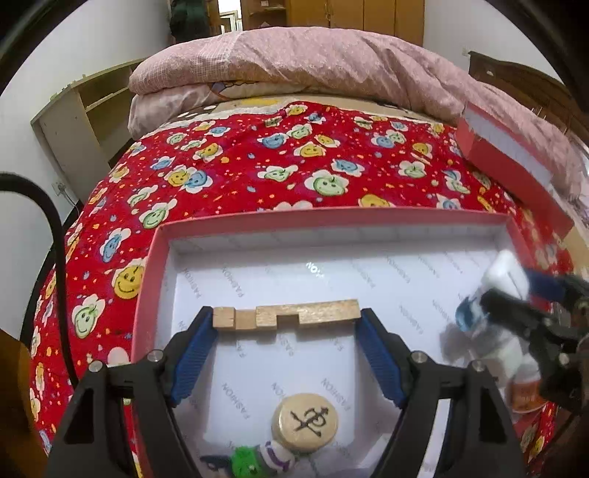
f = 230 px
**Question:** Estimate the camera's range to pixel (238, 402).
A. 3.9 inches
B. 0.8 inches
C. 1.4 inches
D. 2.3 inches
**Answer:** A

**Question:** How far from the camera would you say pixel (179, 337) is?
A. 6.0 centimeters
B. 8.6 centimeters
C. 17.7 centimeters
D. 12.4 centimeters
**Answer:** B

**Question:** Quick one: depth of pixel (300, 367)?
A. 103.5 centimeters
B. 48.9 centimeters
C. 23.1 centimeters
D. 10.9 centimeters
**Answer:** D

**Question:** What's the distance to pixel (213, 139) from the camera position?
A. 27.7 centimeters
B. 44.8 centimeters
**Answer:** A

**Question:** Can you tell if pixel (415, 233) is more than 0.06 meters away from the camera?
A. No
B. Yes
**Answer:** B

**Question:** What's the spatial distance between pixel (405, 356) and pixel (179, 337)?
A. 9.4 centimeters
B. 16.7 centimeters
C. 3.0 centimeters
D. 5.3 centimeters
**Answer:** A

